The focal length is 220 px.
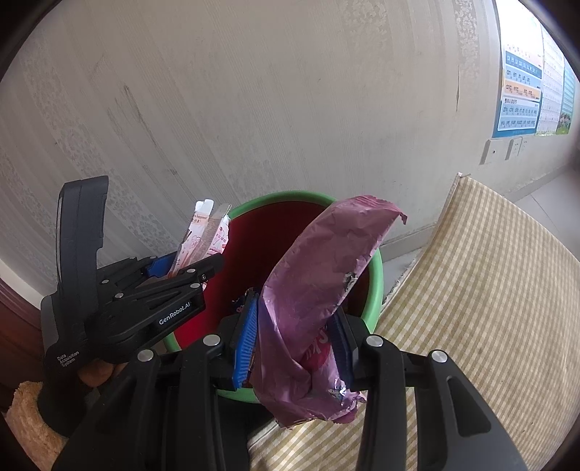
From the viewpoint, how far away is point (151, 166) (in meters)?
0.321

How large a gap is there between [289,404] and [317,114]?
1.229 feet

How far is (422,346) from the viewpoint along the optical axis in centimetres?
16.0

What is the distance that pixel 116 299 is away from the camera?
3.84 inches

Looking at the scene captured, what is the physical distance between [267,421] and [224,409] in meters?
0.040

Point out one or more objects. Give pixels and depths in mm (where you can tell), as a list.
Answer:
- crumpled purple wrapper (311, 290): 100 mm
- checked cloth (489, 290)

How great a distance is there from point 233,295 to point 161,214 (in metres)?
0.234

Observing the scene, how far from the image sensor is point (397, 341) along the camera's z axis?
0.170m

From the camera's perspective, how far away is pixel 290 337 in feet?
0.329

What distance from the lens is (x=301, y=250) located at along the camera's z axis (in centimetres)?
10.8

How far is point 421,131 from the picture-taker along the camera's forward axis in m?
0.365

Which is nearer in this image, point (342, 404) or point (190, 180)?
point (342, 404)

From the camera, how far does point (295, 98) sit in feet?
0.961

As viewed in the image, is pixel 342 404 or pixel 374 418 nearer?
pixel 374 418

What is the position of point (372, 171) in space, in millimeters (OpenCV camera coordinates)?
(172, -152, 430)

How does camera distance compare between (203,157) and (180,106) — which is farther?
(203,157)

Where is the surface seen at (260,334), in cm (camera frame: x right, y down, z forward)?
(-1.5, 4.4, 10.3)

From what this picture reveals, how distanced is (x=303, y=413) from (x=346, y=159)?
41.1 centimetres
